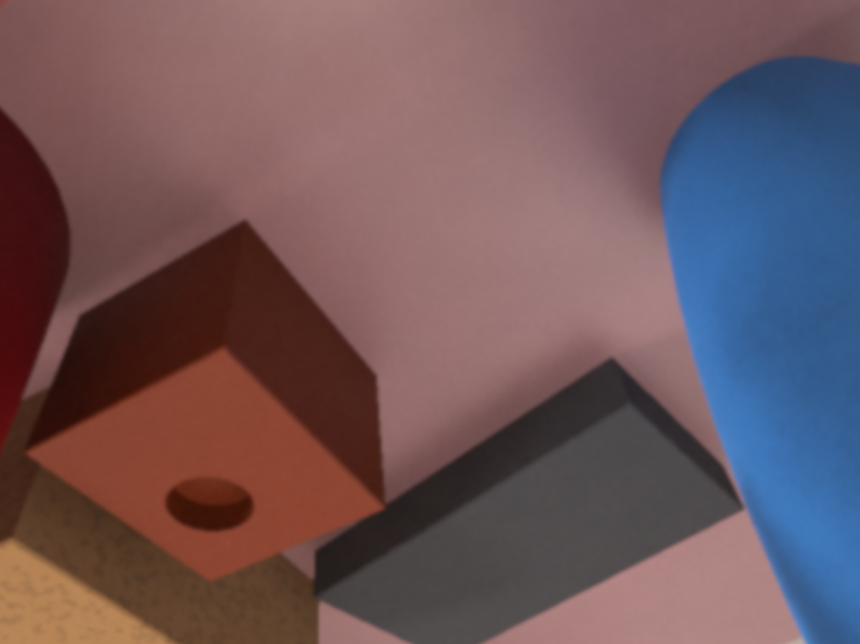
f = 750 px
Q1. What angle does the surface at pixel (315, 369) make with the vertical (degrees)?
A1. 0 deg

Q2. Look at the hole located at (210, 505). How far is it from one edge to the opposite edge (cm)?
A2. 2.3 cm

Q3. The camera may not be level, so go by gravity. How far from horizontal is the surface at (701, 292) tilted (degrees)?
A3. 81 deg

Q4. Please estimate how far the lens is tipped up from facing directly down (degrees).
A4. 39 deg

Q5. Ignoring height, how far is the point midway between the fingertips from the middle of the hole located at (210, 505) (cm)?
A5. 4.6 cm

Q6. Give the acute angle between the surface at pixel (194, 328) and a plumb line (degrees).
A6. 0 deg

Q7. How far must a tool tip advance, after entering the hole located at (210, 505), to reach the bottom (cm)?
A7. 0.9 cm

